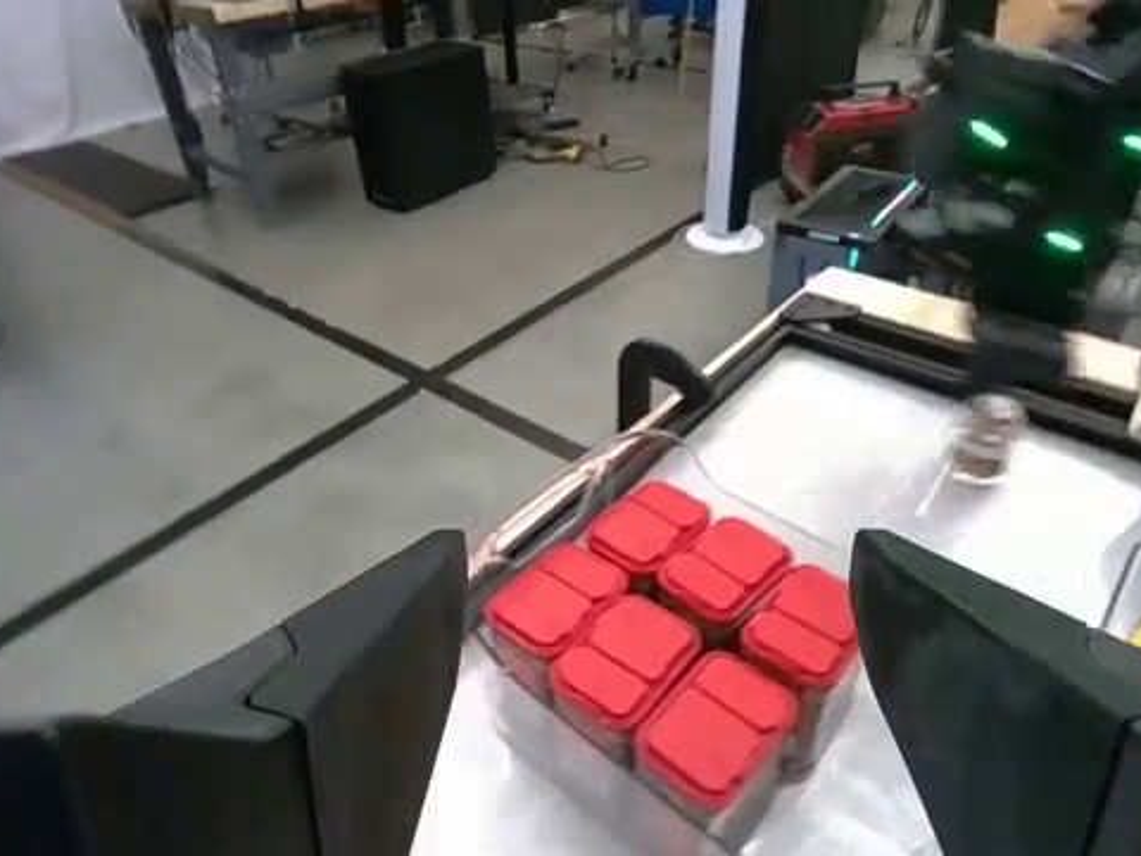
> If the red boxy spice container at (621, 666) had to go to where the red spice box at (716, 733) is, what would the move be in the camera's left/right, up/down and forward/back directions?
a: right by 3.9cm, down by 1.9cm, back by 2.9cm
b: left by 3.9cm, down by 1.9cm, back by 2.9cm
a
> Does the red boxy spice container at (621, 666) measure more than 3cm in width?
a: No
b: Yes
b
